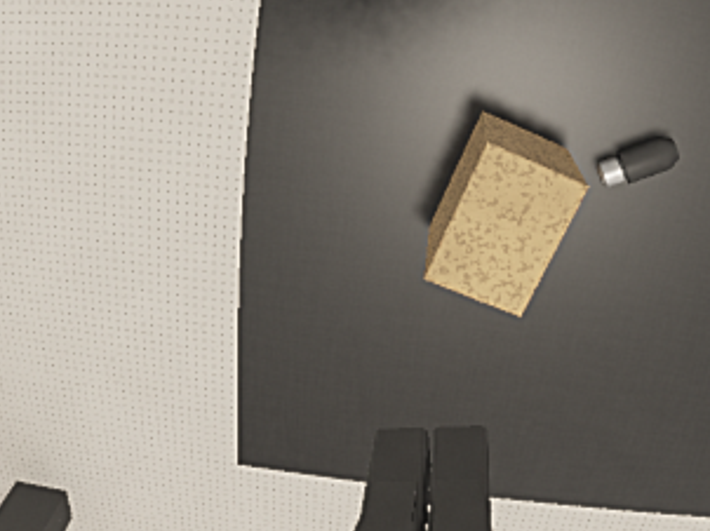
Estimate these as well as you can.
* **Euclidean the box at (501, 214)–the spot at (626, 339):** 15.4 cm
* **Euclidean the spot at (384, 196)–the plug at (638, 160):** 14.1 cm
* **Euclidean the spot at (125, 527)–the spot at (262, 71):** 152.1 cm
* **Euclidean the spot at (88, 69)–the spot at (43, 144):** 16.8 cm
